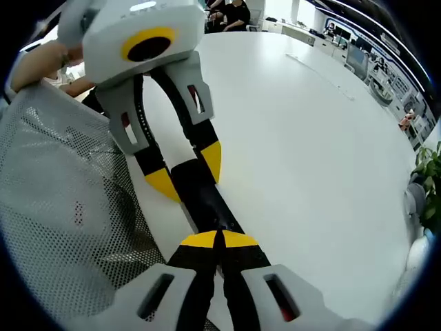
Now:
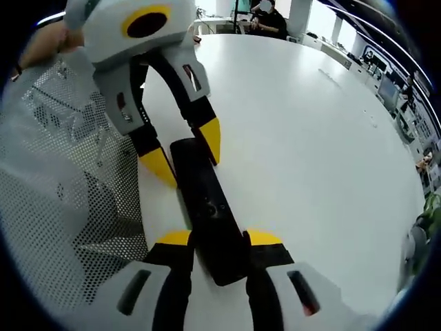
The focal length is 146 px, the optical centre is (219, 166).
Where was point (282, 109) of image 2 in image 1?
[259, 104]
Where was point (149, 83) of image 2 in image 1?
hidden
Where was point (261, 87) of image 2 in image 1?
[235, 86]
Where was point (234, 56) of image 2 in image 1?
[202, 58]
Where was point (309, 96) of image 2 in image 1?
[282, 85]
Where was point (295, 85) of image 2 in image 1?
[267, 76]
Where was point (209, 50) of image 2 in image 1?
hidden
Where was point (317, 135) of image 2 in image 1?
[296, 122]
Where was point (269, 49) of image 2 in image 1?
[235, 44]
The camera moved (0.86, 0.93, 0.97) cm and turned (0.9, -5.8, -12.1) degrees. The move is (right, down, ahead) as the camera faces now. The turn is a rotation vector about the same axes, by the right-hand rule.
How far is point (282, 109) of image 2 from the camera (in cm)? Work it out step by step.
Match in image 1: (259, 104)
Lens distortion: too large to triangulate
Estimated depth ≈ 20.7 cm
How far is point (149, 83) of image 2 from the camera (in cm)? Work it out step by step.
Match in image 1: hidden, so can't triangulate
Estimated depth ≈ 25.4 cm
